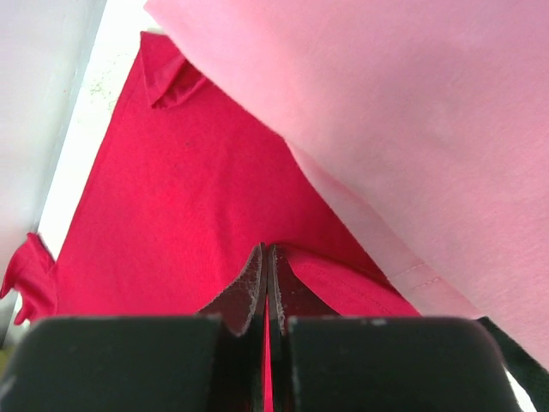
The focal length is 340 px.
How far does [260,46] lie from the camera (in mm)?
111

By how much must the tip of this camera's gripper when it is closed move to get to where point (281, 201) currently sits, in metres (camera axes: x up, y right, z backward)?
(0.024, 0.008, -0.070)

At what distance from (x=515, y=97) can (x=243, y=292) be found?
8.4cm

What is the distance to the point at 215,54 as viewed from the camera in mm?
121

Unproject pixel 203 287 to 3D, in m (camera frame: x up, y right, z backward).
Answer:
(-0.067, -0.057, -0.277)

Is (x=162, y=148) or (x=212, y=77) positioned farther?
(x=162, y=148)

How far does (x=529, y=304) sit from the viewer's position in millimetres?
84

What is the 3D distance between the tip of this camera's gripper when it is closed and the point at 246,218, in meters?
0.09

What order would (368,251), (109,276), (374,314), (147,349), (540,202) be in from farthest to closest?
(109,276) > (374,314) > (368,251) > (540,202) > (147,349)

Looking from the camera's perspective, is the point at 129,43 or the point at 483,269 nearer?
the point at 483,269

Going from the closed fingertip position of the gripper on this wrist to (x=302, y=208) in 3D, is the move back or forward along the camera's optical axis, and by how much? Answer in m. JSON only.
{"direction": "forward", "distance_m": 0.063}

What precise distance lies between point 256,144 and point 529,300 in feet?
0.56

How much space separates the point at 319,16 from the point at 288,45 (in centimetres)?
1.2

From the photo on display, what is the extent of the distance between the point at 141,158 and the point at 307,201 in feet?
0.54

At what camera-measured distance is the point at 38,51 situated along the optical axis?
284 millimetres

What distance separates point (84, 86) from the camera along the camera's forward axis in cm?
32.5

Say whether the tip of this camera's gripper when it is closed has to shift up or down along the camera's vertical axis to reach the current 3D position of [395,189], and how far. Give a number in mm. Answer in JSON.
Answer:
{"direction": "up", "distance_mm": 26}

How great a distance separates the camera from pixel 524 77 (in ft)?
0.25

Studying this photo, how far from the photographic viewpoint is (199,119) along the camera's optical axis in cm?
24.5

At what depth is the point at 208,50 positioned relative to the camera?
0.12 metres

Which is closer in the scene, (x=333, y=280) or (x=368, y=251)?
(x=368, y=251)

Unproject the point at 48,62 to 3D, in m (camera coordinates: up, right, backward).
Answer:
(0.129, -0.201, -0.297)

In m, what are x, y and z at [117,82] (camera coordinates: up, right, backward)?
(0.110, -0.138, -0.295)

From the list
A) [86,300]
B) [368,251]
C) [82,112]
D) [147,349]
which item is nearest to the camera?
[147,349]

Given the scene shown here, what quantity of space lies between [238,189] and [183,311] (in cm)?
13.4

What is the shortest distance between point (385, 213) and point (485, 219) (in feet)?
0.09

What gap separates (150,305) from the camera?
0.33 metres
